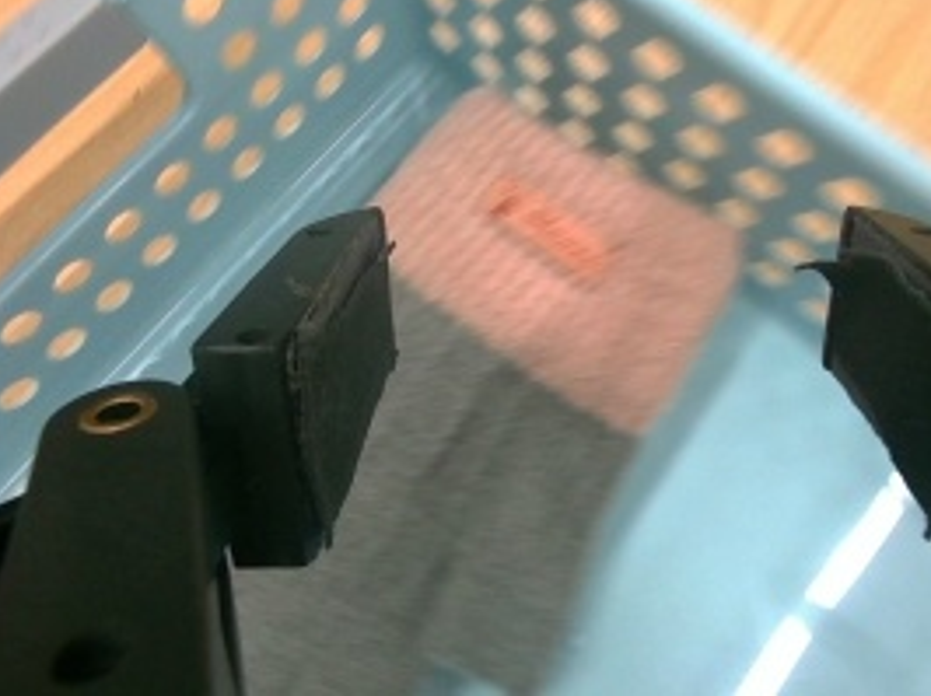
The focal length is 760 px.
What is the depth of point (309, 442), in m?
0.075
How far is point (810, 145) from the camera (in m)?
0.142
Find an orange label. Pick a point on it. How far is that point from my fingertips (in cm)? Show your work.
Where the fingertips would meet: at (593, 243), depth ≈ 10.8 cm
Orange label: at (526, 215), depth ≈ 21.2 cm
Forward = object depth − fingertip depth = 21.2 − 10.8 = 10.4 cm
Right of the fingertips ≈ -1.4 cm
Down from the fingertips ≈ -1.3 cm
Total distance = √(forward² + right² + down²) = √(10.4² + (-1.4)² + (-1.3)²) = 10.6 cm
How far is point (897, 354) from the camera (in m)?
0.090
